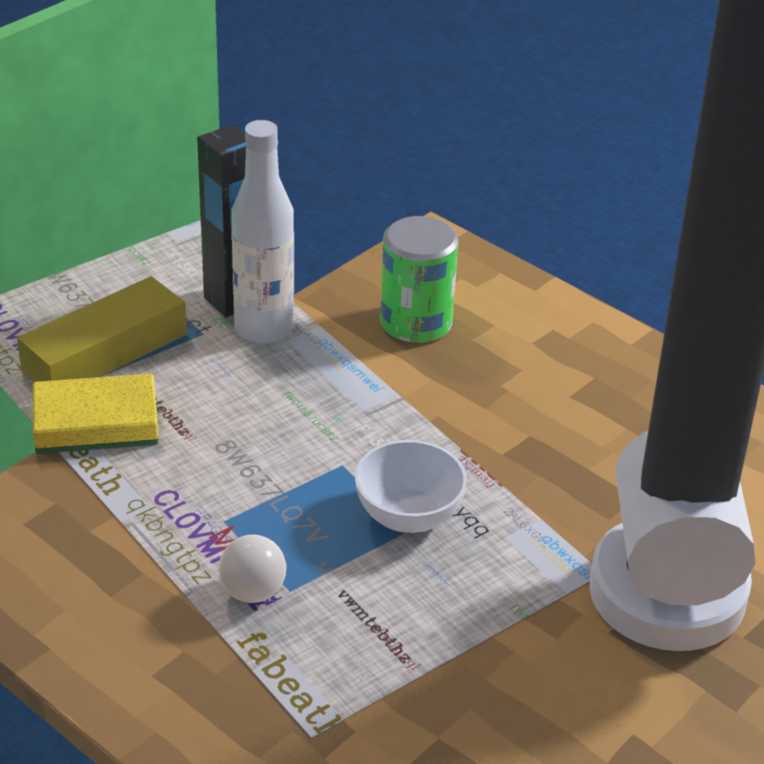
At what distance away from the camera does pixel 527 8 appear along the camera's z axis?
3610mm

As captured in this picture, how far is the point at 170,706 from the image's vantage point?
136.6cm

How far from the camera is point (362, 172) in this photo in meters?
3.101

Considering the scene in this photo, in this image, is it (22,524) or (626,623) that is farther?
(22,524)

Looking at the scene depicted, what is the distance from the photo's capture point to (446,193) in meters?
3.056

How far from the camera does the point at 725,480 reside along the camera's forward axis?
4.416ft

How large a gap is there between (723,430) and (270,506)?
437mm

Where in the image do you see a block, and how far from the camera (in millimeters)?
[104, 334], 1663 millimeters

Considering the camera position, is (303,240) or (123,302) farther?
(303,240)

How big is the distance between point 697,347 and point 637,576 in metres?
0.221

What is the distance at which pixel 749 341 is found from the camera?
1254mm

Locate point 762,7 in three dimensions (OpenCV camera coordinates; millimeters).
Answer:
(241, -237, 1086)

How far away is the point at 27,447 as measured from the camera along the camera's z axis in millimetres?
2137

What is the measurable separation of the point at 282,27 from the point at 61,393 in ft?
6.696

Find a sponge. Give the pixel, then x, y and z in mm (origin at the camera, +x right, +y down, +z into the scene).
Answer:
[94, 413], at (-266, 29, 1591)

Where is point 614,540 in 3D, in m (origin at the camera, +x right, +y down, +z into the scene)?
(0.200, 0.136, 1.476)

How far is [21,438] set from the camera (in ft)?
6.960

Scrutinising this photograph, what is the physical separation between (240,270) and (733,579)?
22.87 inches

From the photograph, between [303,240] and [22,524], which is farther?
[303,240]
